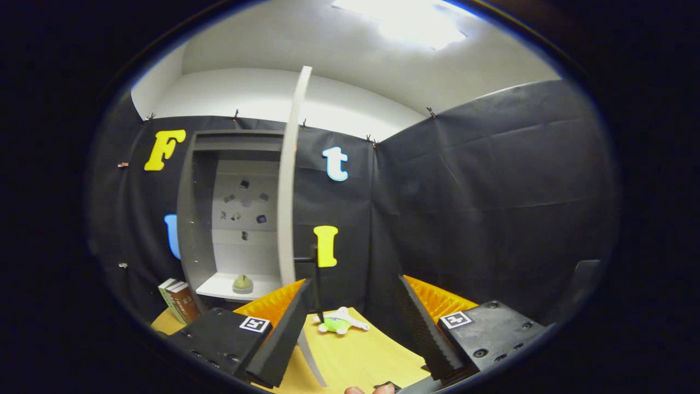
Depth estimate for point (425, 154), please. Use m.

Maybe 0.936 m.

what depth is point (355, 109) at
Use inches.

Roughly 60.2 in from the viewpoint.

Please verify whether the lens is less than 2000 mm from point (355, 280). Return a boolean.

true

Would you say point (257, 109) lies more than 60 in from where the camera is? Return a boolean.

false

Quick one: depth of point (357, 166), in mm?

Roughly 1325 mm.

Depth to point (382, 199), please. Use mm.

Point (382, 199) sits about 1236 mm away.

